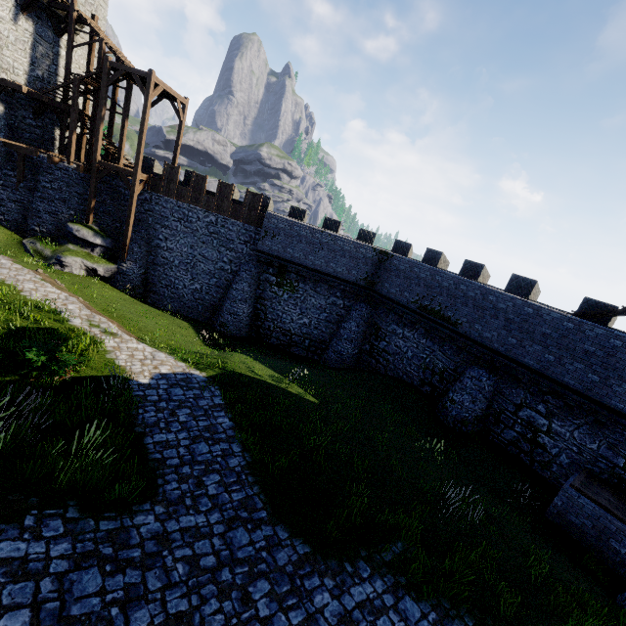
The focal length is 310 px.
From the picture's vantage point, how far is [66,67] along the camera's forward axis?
2158 centimetres

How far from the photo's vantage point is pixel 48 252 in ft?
67.9

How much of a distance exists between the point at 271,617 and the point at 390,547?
3.49 metres

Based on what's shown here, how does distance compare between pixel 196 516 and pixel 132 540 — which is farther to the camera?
pixel 196 516

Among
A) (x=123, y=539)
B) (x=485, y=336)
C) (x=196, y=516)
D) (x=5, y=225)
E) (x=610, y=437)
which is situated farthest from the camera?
(x=5, y=225)

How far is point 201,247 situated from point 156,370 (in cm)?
1274

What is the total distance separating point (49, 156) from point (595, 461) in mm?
33824

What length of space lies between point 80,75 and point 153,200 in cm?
832

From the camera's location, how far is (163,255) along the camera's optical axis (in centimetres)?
2286

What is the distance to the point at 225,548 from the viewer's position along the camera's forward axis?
6.54m

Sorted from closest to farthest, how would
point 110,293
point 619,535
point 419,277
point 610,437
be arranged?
point 619,535 → point 610,437 → point 419,277 → point 110,293

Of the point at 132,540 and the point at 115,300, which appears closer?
the point at 132,540

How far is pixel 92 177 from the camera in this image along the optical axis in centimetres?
2098

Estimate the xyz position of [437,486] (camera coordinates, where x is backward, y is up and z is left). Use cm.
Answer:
(-1034, -573, -412)

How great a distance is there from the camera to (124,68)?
19.1 metres

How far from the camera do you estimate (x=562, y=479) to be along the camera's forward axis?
12.8 m

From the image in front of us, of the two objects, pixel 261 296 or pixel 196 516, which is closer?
pixel 196 516

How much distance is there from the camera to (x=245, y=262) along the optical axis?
866 inches

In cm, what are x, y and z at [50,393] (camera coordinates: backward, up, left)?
(-898, -232, 754)

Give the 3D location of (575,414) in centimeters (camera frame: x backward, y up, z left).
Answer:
(-1262, -408, -1059)

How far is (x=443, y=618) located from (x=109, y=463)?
26.5ft

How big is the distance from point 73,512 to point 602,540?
14828mm

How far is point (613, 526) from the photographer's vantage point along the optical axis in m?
9.88
